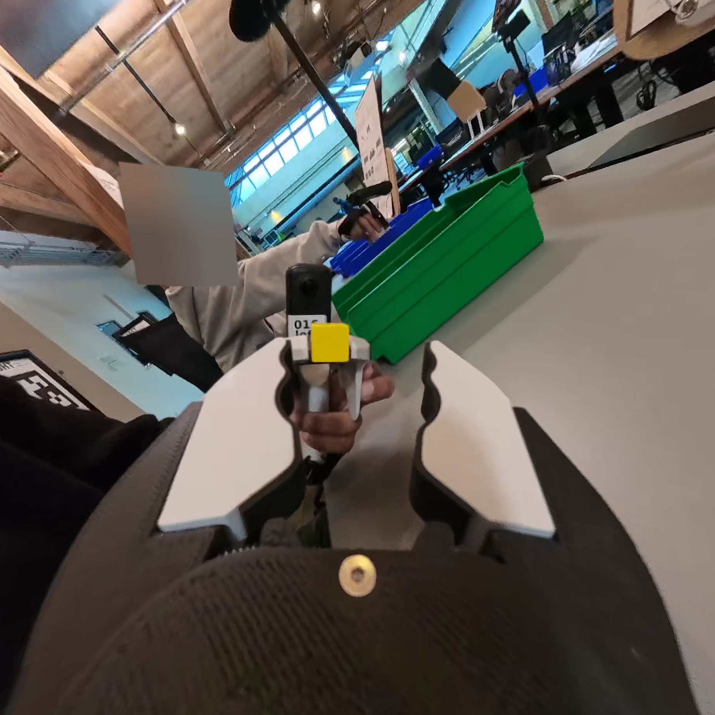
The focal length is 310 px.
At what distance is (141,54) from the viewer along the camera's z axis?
10.730 ft

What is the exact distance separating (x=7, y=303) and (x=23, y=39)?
2638mm

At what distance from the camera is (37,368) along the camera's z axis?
90.6cm

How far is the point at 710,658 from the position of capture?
0.105m

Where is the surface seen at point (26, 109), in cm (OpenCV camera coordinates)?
(-155.3, -116.5, 148.8)

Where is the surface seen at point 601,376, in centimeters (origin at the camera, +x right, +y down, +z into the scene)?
(16.6, 1.3, 21.2)

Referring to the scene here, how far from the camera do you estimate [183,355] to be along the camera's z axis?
119.2 cm

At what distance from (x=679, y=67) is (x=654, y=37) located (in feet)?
6.326

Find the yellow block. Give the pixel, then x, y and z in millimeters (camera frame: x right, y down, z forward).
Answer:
(329, 342), at (-15, -8, 168)

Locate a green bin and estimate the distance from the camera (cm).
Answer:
[451,268], 39.9 cm

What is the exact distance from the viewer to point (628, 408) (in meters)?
0.185

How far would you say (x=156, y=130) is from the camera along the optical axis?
4.348 m

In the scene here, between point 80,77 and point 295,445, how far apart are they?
15.228 feet

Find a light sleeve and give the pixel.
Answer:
(245, 293)

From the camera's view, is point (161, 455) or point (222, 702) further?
point (161, 455)

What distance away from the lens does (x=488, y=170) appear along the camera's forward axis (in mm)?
3031

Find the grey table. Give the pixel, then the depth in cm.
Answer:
[612, 309], 25.2 cm

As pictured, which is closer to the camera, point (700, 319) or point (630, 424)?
point (630, 424)

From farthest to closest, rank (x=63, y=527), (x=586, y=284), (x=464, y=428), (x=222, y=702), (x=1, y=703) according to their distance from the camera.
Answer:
(x=586, y=284) > (x=63, y=527) > (x=1, y=703) > (x=464, y=428) > (x=222, y=702)

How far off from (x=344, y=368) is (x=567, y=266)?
28.0 centimetres

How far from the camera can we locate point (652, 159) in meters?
0.395
